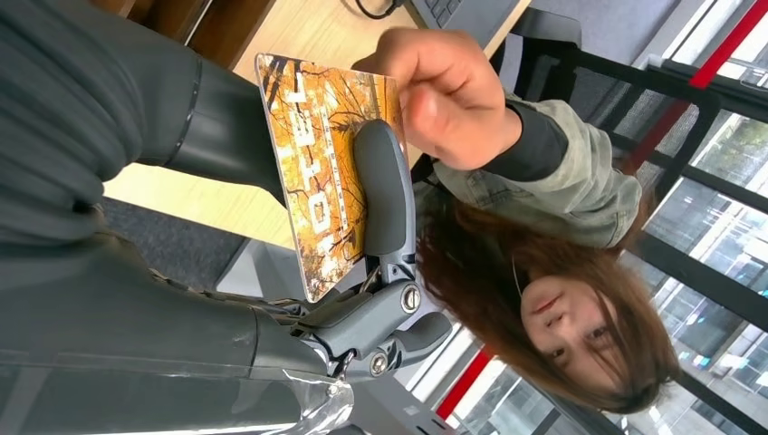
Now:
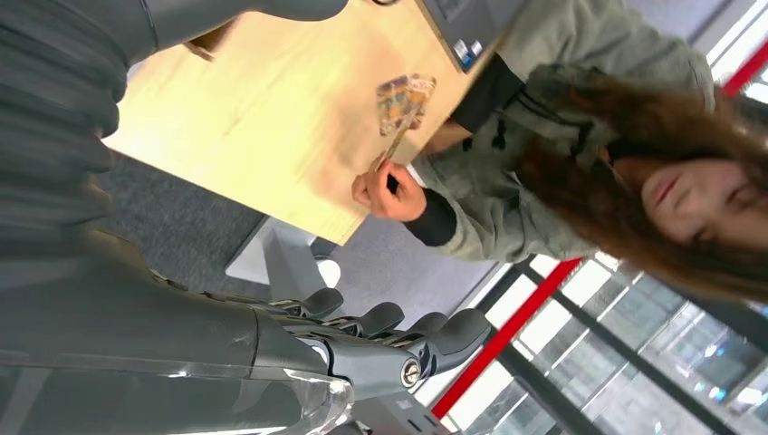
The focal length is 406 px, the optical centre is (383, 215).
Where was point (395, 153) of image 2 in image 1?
hidden
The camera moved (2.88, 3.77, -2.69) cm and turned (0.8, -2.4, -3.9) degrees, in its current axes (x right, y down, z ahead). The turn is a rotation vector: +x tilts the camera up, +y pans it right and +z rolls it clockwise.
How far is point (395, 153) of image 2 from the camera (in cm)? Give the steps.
Same point in image 1: hidden, so can't triangulate
Depth ≈ 73.3 cm
